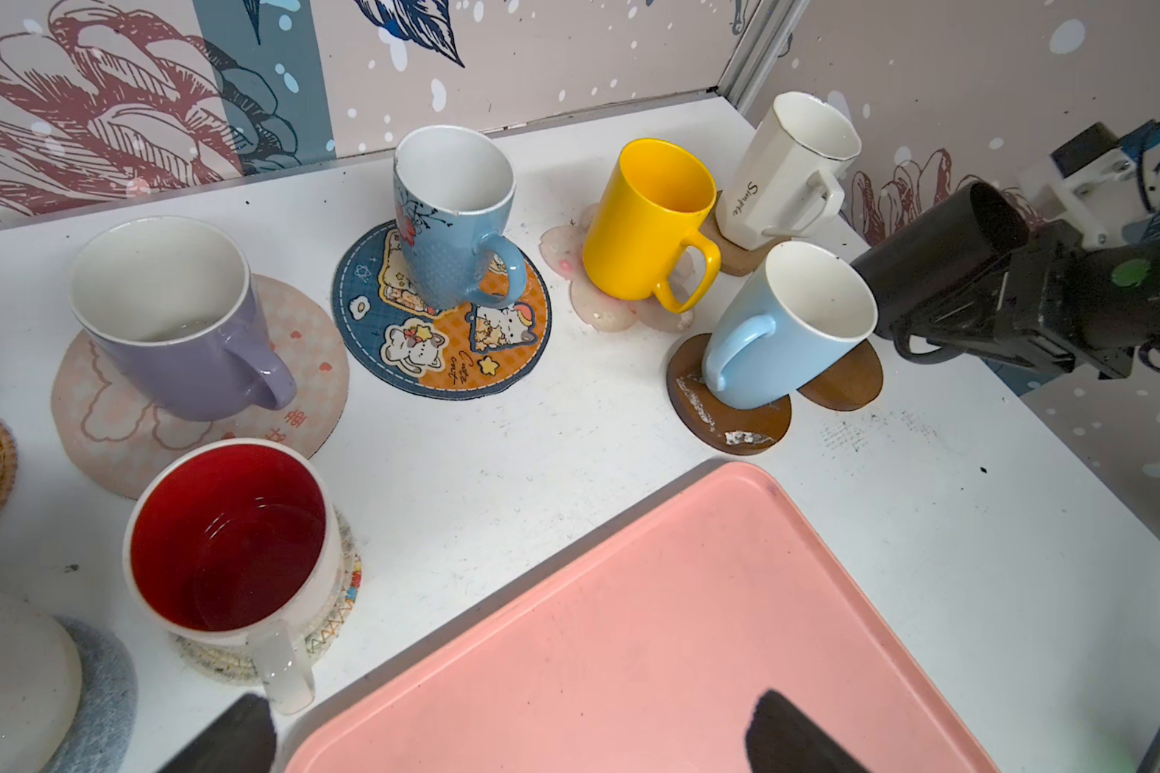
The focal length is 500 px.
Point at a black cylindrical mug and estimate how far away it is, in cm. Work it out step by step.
Pixel: (935, 252)
Edge pixels: (912, 221), (957, 287)
Size in pixels = sqrt((957 - 912)^2 + (287 - 221)^2) = 80 px
Actual size ≈ 6.1 cm
Depth = focal length * actual size / size in pixels = 500 * 6.1 / 80 = 38.1 cm
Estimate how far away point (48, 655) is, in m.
0.22
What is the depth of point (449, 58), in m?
0.48
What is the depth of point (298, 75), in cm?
42.6
